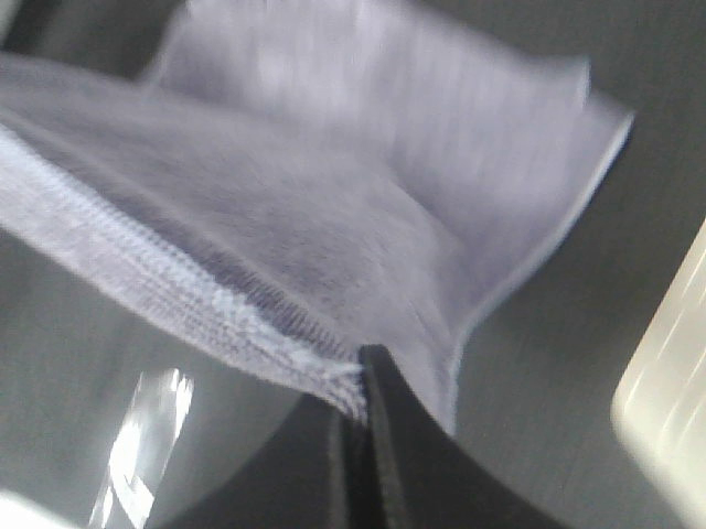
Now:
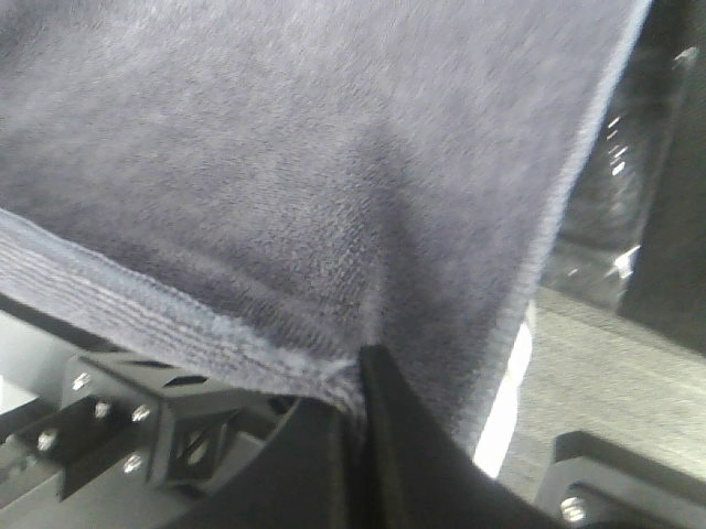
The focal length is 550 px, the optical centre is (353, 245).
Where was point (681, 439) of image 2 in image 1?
out of view
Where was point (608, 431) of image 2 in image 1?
out of view
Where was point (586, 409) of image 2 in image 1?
out of view
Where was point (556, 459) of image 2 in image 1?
out of view
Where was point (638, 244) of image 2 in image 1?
out of view
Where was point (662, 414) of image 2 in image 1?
out of view
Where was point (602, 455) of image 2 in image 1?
out of view
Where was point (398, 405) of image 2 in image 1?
on the gripper
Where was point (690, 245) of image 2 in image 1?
out of view
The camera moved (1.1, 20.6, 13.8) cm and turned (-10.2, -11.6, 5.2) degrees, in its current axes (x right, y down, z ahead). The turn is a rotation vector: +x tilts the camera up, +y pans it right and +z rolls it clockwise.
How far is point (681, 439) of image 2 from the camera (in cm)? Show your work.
In image 1: out of view, so can't triangulate
Depth by eye ≈ 111.2 cm
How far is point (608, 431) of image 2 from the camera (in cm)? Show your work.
In image 1: out of view, so can't triangulate
Depth by eye ≈ 116.0 cm
